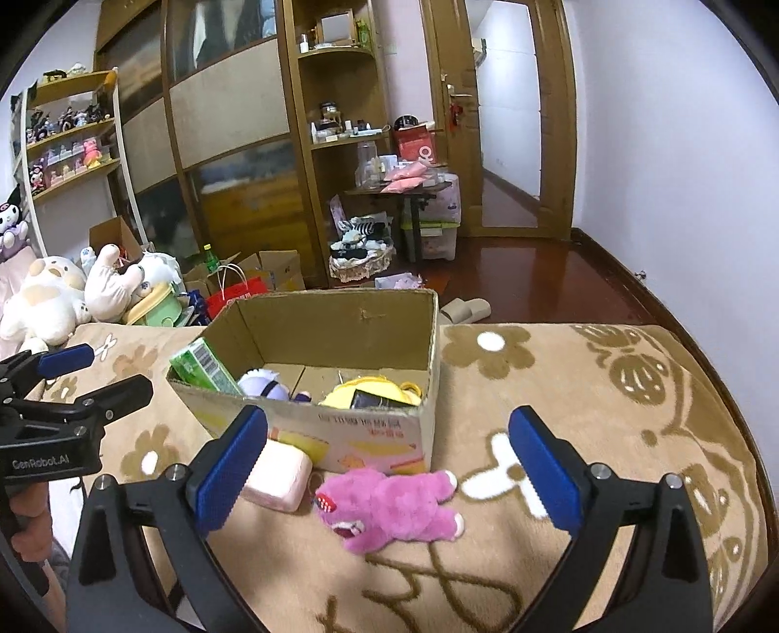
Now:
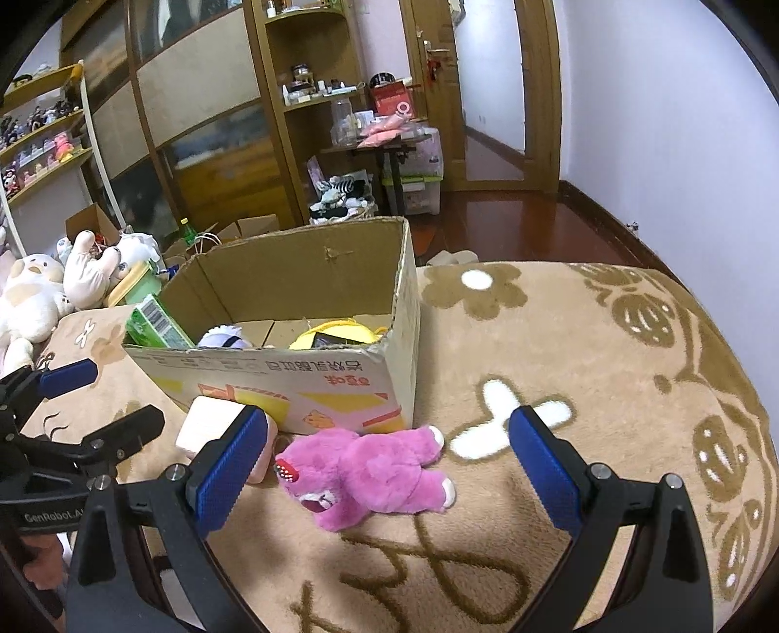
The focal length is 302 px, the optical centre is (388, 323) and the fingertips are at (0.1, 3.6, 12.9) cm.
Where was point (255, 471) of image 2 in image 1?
[292, 499]
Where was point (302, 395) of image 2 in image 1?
[343, 442]
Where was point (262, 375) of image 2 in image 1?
[311, 424]
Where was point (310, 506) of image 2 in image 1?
[342, 532]
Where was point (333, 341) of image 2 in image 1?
[371, 399]
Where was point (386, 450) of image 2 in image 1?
[411, 490]
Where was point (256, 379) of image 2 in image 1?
[304, 426]
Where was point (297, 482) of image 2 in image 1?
[333, 512]
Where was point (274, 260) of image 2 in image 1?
[310, 314]
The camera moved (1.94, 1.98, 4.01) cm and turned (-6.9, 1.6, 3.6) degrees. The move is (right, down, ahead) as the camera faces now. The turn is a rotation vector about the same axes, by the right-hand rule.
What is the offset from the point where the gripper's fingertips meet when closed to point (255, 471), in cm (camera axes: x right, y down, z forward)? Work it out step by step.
Match in image 1: (292, 499)
Lens distortion: too large to triangulate
Depth ≈ 17.9 cm
Right of the camera ≈ -9.3 cm
Down from the camera ≈ 10.5 cm
From the fingertips = (right, down, depth) - fingertips = (-9.3, 10.5, 17.9) - (0.1, 3.6, 12.9) = (-9.4, 6.9, 5.0) cm
If I closed now, would that point be between the fingertips? no
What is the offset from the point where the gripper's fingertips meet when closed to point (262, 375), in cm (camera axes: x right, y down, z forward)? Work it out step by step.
Match in image 1: (311, 424)
Lens distortion: too large to triangulate
Depth ≈ 17.1 cm
Right of the camera ≈ -7.7 cm
Down from the camera ≈ 3.2 cm
From the fingertips = (right, down, depth) - fingertips = (-7.7, 3.2, 17.1) - (0.1, 3.6, 12.9) = (-7.8, -0.4, 4.2) cm
If I closed now, would that point be between the fingertips? no
